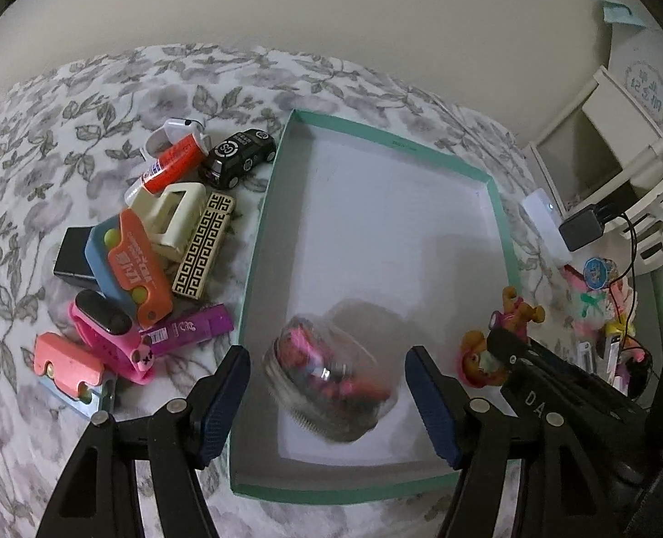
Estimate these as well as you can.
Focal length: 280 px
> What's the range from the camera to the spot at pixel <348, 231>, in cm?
~22.1cm
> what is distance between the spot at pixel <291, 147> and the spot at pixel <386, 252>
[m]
~0.127m
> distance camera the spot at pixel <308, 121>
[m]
~0.236m
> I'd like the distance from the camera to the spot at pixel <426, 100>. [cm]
~36.3cm
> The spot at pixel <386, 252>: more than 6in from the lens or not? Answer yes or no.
Yes
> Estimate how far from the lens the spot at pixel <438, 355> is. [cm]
~20.1cm
